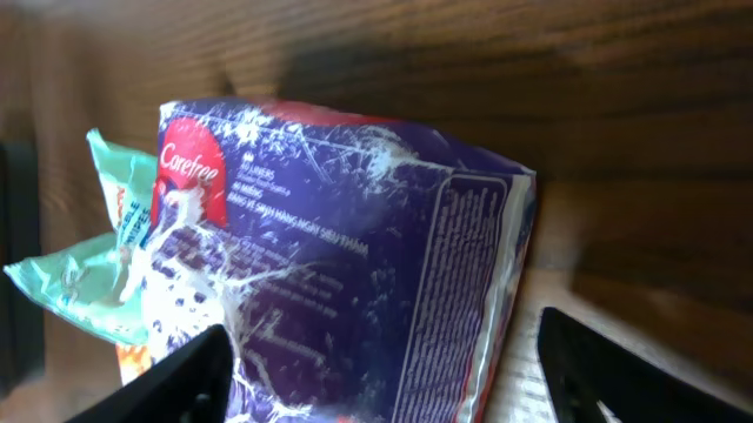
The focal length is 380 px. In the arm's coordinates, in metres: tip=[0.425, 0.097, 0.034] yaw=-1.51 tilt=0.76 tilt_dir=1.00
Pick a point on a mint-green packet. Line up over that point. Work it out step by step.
Mint-green packet: at (72, 280)
Where the gripper would land: (372, 349)
Error right in the picture ~ -0.179 m
Error up in the picture ~ -0.003 m
Picture right, in the arm's axes = (cos(yaw), sin(yaw)) = (cos(-1.51), sin(-1.51)) = (0.061, -0.998)
Picture up, in the arm's axes = (-sin(yaw), cos(yaw)) = (0.998, 0.061)
Move = error right * picture right + error up * picture up = -0.179 * (0.061, -0.998) + (-0.003) * (0.998, 0.061) = (-0.014, 0.178) m
Goal = tip + move = (0.425, 0.097) + (-0.014, 0.178) = (0.411, 0.275) m
Distance to move = sqrt((-0.014)**2 + 0.178**2) = 0.179 m
Already lined up (within 0.02 m)? 0.179 >= 0.02, so no
